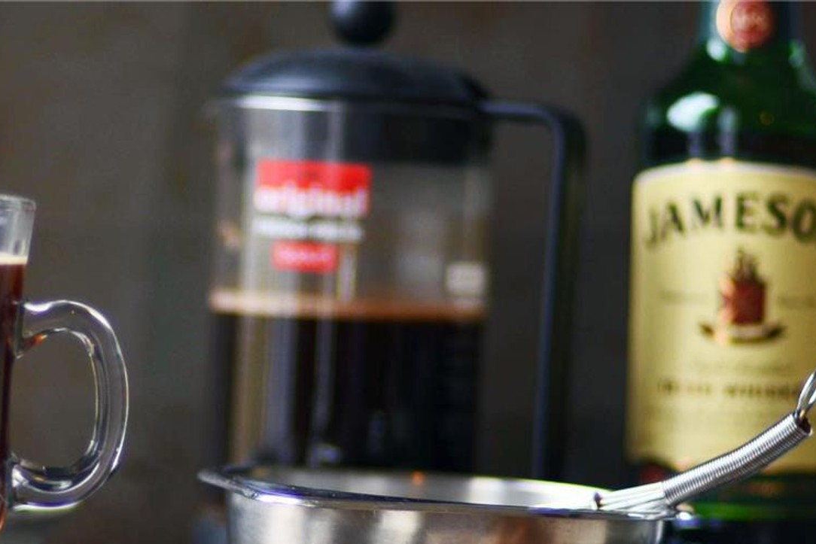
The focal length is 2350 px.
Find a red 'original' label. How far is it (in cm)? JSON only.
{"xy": [312, 189], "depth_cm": 79.8}
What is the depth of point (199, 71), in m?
0.916
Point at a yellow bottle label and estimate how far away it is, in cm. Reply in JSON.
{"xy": [737, 310], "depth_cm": 80.2}
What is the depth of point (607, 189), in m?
0.931
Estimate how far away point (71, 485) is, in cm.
68.3
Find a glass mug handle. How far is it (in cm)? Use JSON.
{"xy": [108, 405], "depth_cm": 69.0}
